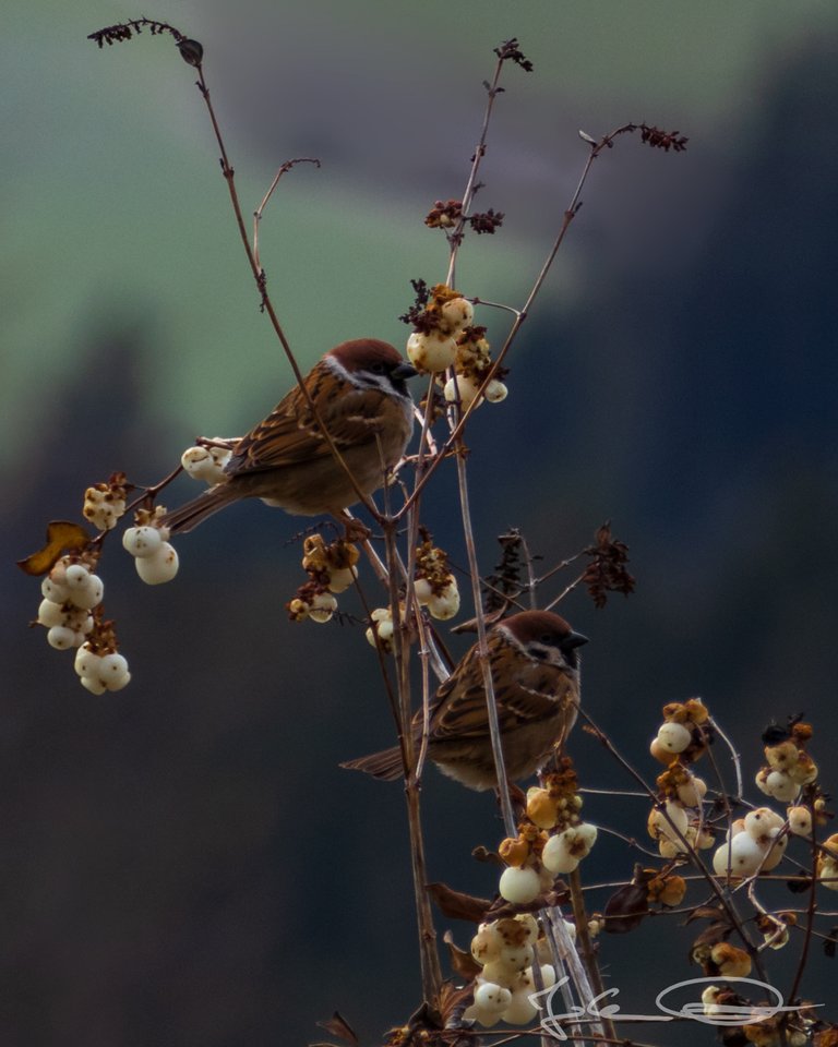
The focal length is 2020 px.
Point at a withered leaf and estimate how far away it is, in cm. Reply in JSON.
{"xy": [56, 546], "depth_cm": 73.7}
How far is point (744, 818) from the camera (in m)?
0.708
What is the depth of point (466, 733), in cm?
96.3
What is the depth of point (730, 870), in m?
0.693
